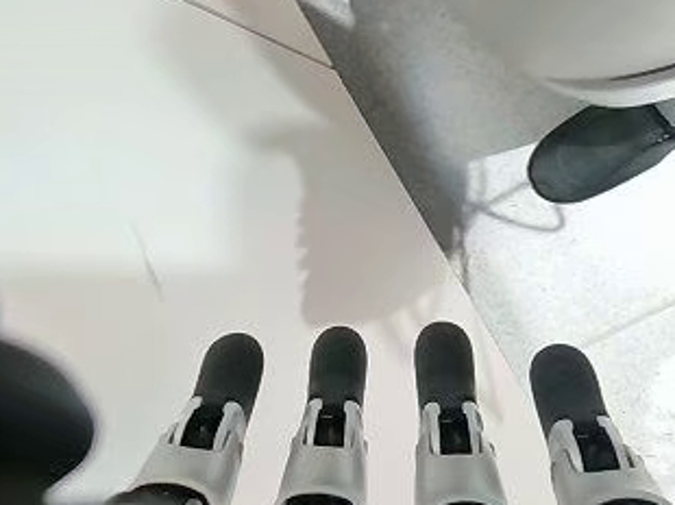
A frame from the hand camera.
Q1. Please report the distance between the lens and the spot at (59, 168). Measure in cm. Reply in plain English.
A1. The spot at (59, 168) sits 19.5 centimeters from the camera.

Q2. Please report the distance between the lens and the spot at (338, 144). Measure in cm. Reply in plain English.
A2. The spot at (338, 144) sits 45.5 centimeters from the camera.

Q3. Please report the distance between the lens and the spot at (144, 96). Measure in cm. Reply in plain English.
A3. The spot at (144, 96) sits 26.8 centimeters from the camera.

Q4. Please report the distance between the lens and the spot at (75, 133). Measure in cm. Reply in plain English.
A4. The spot at (75, 133) sits 21.2 centimeters from the camera.

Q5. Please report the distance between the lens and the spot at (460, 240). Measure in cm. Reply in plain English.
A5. The spot at (460, 240) sits 59.9 centimeters from the camera.

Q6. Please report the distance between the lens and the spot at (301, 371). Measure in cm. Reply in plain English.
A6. The spot at (301, 371) sits 24.5 centimeters from the camera.

